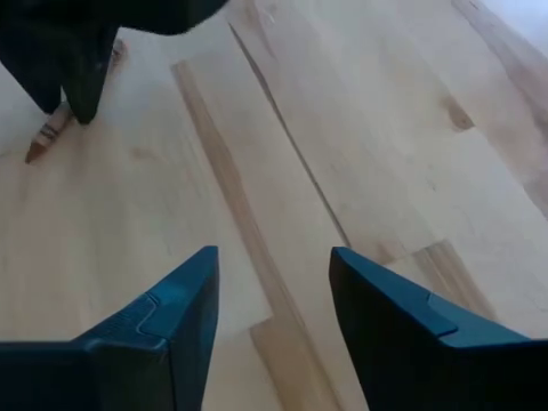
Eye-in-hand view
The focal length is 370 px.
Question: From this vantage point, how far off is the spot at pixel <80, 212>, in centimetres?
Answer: Roughly 19.1 centimetres from the viewpoint.

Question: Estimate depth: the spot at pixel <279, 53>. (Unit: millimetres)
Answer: Its depth is about 217 millimetres.

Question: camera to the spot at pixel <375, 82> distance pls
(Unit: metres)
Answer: 0.206 metres, roughly.

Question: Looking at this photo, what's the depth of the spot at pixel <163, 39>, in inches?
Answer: I'd say 8.9 inches.

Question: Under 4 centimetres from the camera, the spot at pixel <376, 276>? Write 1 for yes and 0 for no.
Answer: 0

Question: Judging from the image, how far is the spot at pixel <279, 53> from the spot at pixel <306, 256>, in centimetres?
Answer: ~12.0 centimetres

